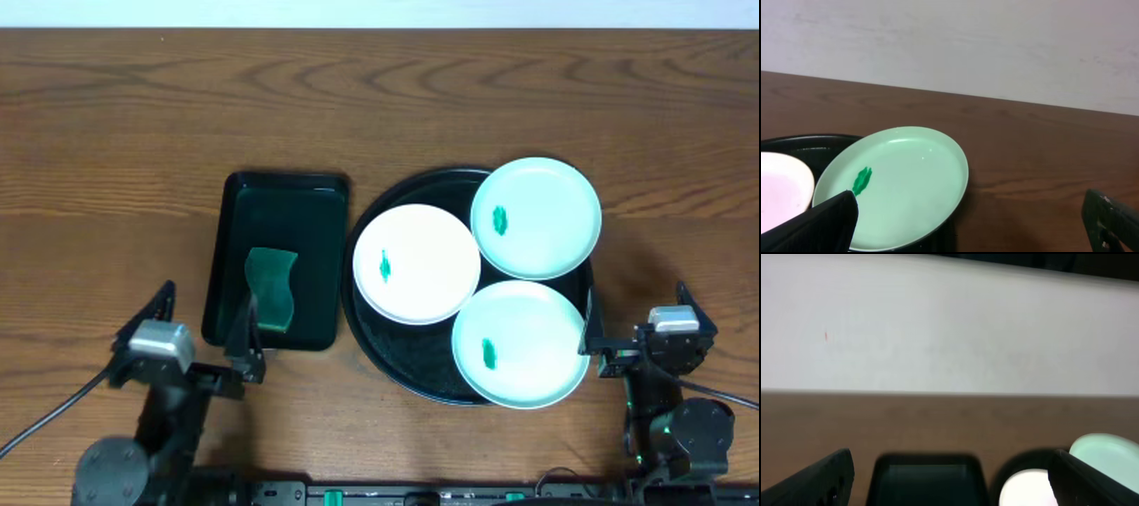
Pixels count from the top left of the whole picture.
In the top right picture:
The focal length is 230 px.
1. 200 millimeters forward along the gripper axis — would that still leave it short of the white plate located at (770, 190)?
nope
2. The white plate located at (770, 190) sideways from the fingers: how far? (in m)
Approximately 0.238 meters to the left.
